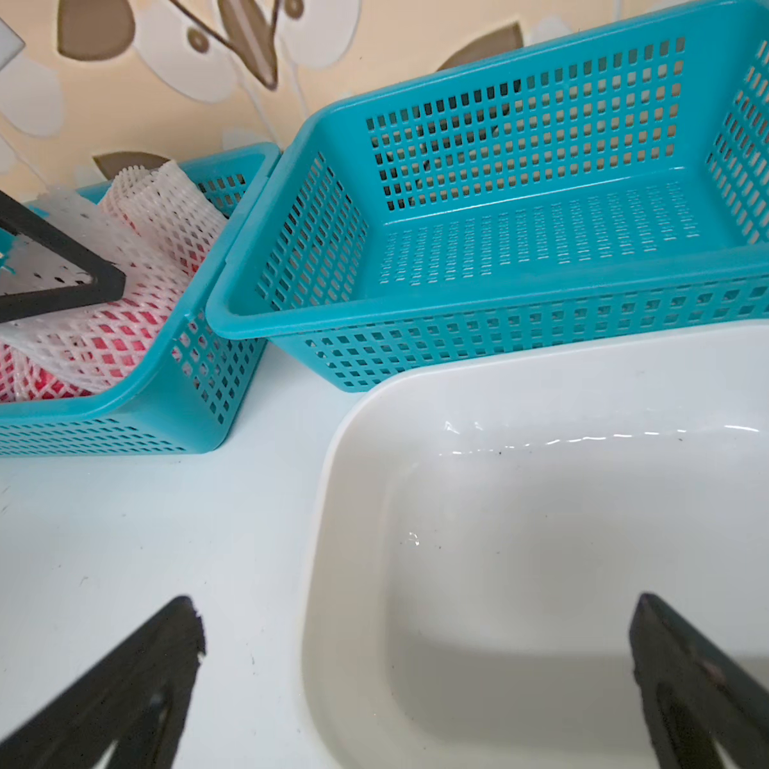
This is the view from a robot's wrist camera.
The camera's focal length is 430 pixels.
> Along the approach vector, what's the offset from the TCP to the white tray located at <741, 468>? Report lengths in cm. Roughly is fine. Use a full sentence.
The approach depth from the fingertips to the white tray located at <741, 468> is about 11 cm.
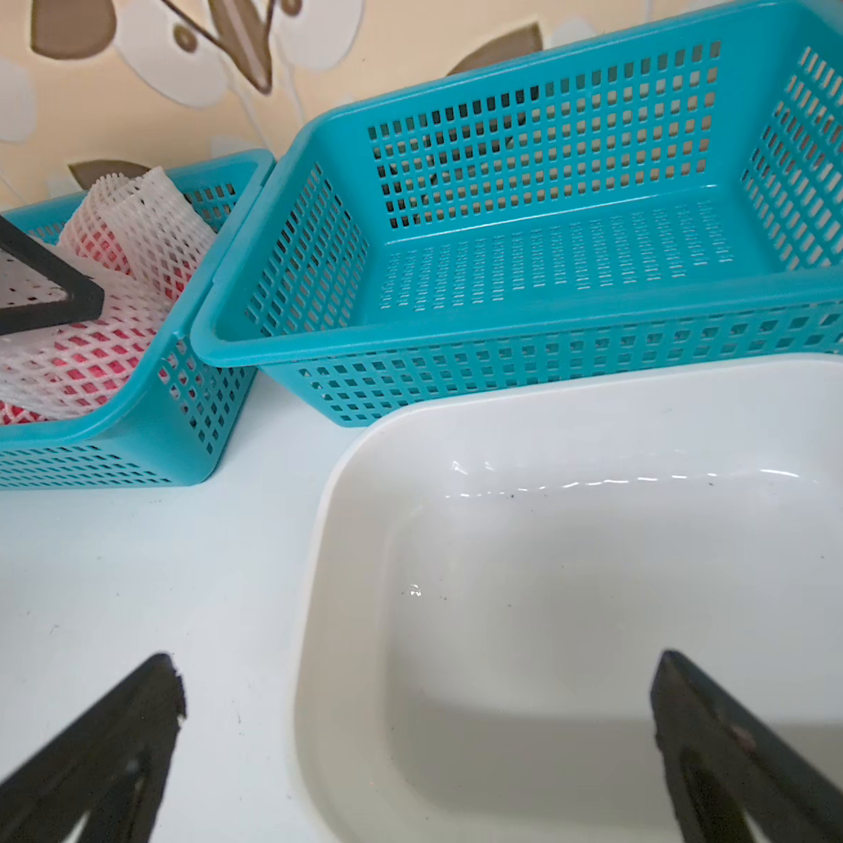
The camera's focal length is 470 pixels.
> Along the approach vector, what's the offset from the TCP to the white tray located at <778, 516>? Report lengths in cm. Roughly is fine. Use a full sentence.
The approach depth from the fingertips to the white tray located at <778, 516> is about 11 cm.
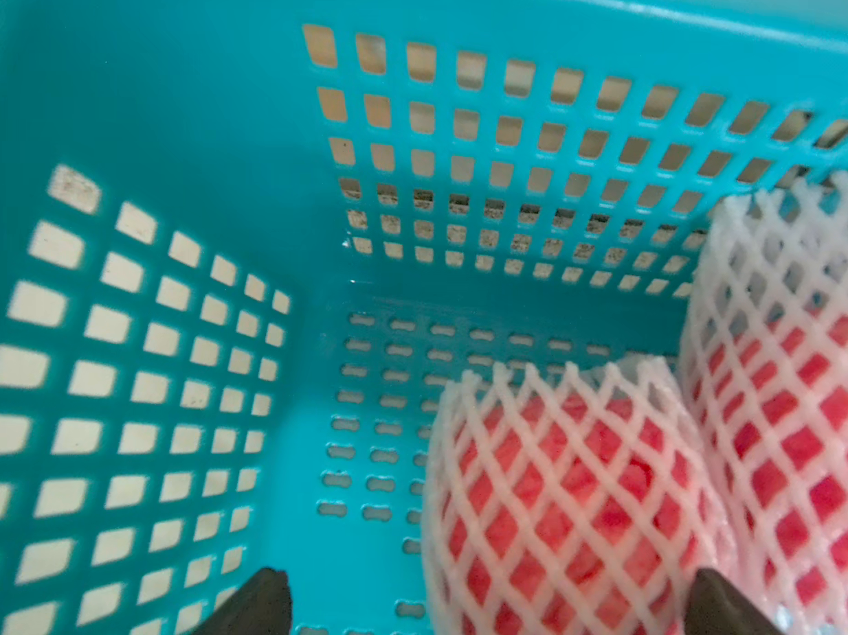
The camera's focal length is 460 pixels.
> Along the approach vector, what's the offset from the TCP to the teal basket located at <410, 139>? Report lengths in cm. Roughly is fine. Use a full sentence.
The approach depth from the fingertips to the teal basket located at <410, 139> is about 6 cm.
